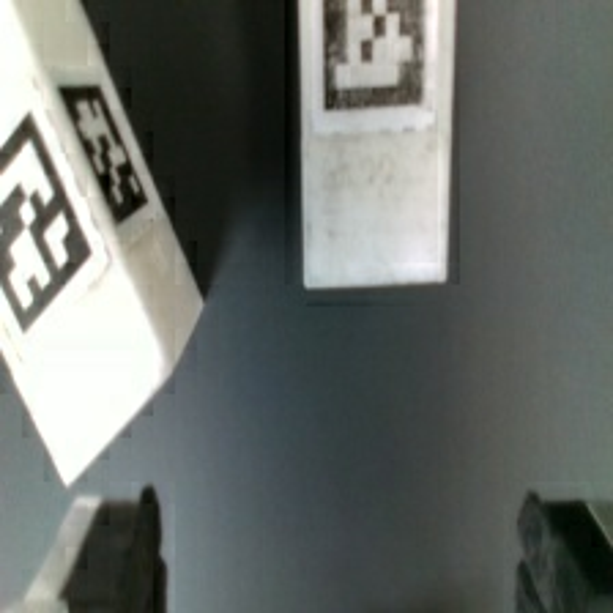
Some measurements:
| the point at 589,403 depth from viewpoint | 12.9 cm |
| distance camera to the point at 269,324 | 12.4 cm |
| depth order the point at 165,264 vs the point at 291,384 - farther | the point at 291,384 |
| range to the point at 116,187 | 9.7 cm |
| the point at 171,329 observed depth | 9.8 cm |
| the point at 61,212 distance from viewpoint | 8.7 cm |
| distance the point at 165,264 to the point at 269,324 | 3.1 cm |
